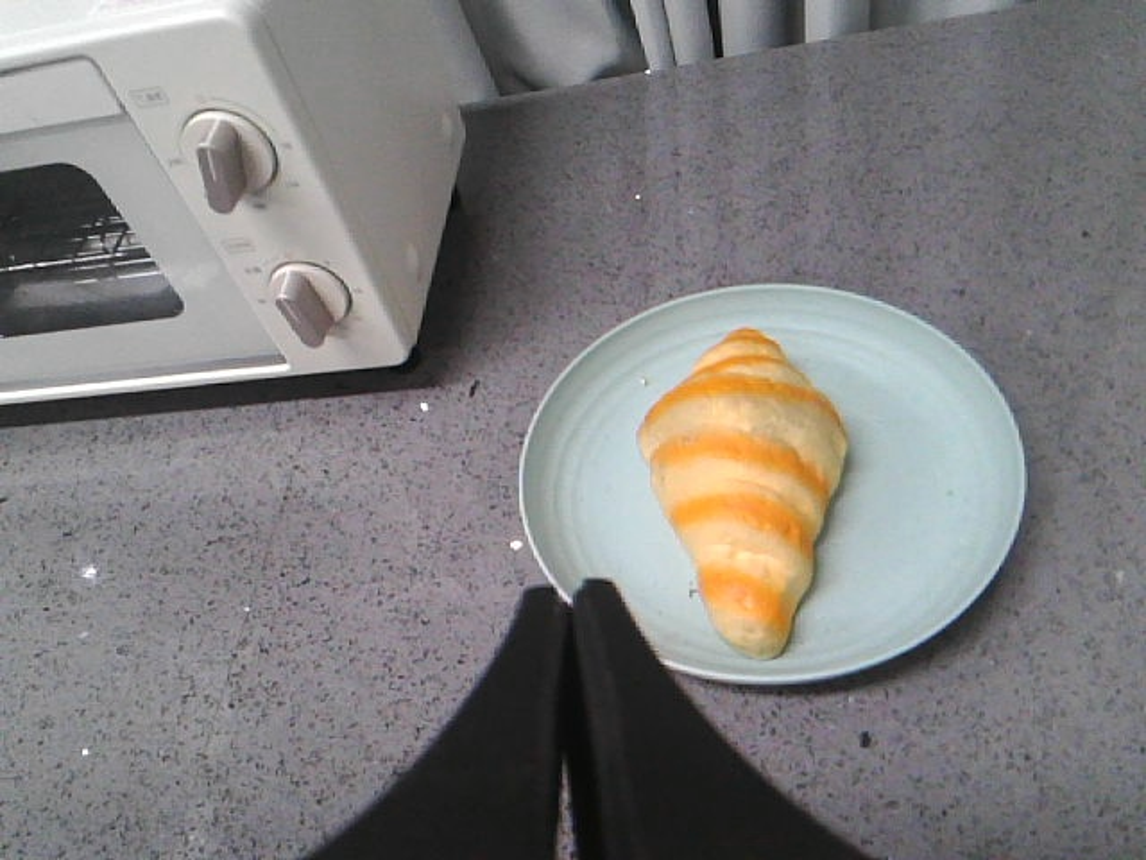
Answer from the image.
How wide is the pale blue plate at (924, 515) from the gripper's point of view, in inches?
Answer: Around 7.7in, I'd say.
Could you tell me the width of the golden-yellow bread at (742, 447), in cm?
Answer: Approximately 7.4cm.
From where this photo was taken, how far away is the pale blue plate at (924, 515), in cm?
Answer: Estimated at 35.0cm.
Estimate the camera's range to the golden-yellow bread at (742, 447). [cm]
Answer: Looks like 33.7cm.
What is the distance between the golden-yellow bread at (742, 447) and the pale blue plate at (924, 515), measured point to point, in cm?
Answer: roughly 8.1cm
